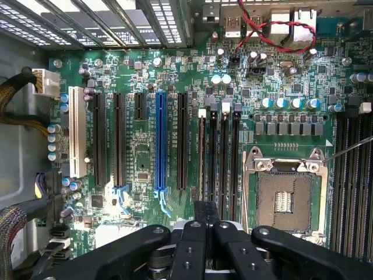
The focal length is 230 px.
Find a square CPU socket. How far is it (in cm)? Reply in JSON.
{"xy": [283, 195], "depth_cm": 21.2}
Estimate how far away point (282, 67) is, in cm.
20.5
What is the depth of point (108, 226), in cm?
22.6
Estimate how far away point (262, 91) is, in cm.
20.8
